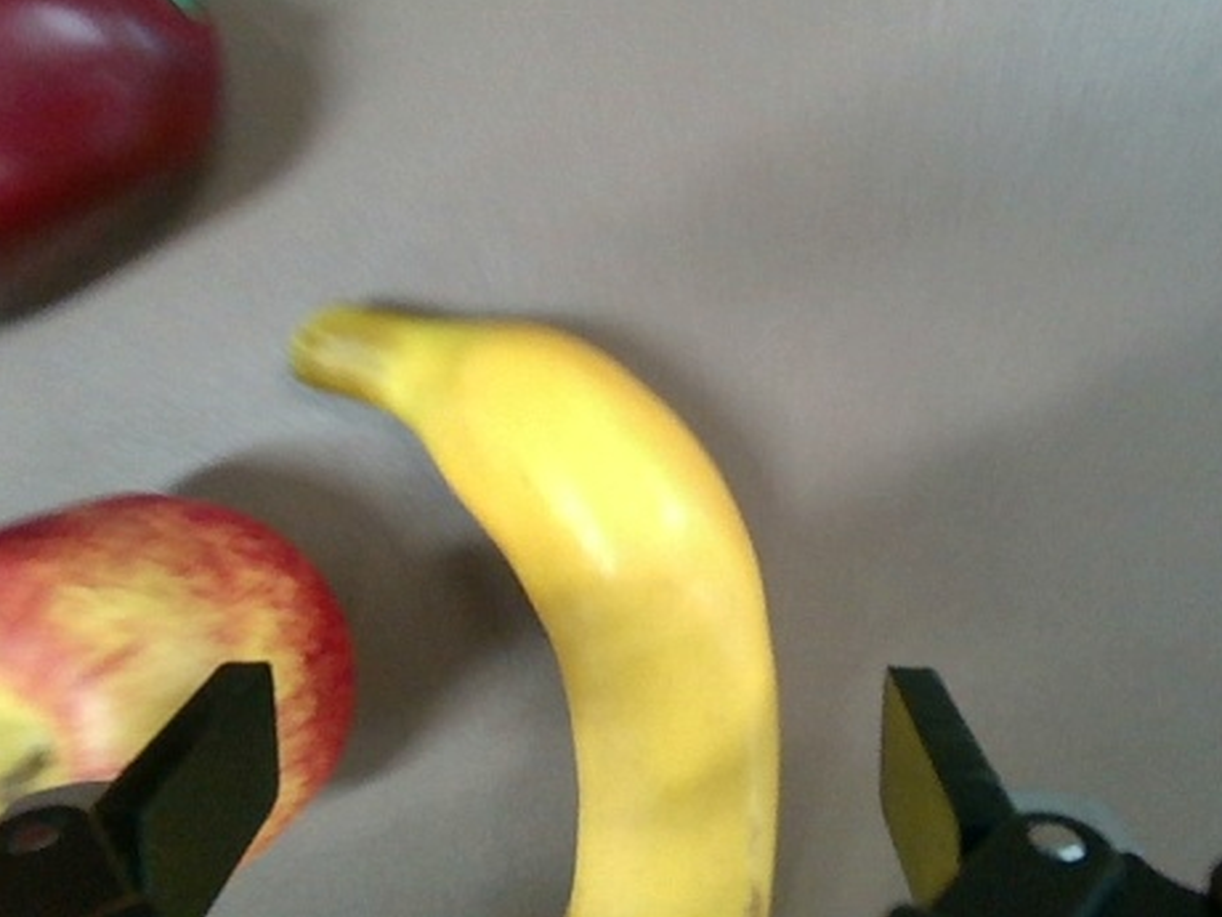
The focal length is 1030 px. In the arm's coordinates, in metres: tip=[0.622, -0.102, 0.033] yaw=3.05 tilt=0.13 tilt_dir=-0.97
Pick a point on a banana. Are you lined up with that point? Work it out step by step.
Banana: pixel (622, 594)
Where the gripper would land: (582, 716)
Error right in the image: about 0.007 m
Error up in the image: about 0.021 m
Image right, in the arm's axes = (cos(yaw), sin(yaw)) = (cos(3.05), sin(3.05)) = (-0.996, 0.091)
Image up, in the arm's axes = (-sin(yaw), cos(yaw)) = (-0.091, -0.996)
Move = error right * image right + error up * image up = 0.007 * (-0.996, 0.091) + 0.021 * (-0.091, -0.996) = (-0.009, -0.020) m
Goal = tip + move = (0.622, -0.102) + (-0.009, -0.020) = (0.613, -0.122) m
Distance to move = sqrt((-0.009)^2 + (-0.020)^2) = 0.022 m
Lined up (within 0.02 m)? 0.022 >= 0.02, so no
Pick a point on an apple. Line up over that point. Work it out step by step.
Apple: pixel (65, 657)
Where the gripper would land: (582, 716)
Error right in the image: about -0.069 m
Error up in the image: about 0.018 m
Image right, in the arm's axes = (cos(yaw), sin(yaw)) = (cos(3.05), sin(3.05)) = (-0.996, 0.091)
Image up, in the arm's axes = (-sin(yaw), cos(yaw)) = (-0.091, -0.996)
Move = error right * image right + error up * image up = -0.069 * (-0.996, 0.091) + 0.018 * (-0.091, -0.996) = (0.067, -0.024) m
Goal = tip + move = (0.622, -0.102) + (0.067, -0.024) = (0.689, -0.126) m
Distance to move = sqrt(0.067^2 + (-0.024)^2) = 0.071 m
Lined up to begin with (within 0.02 m)? 0.071 >= 0.02, so no
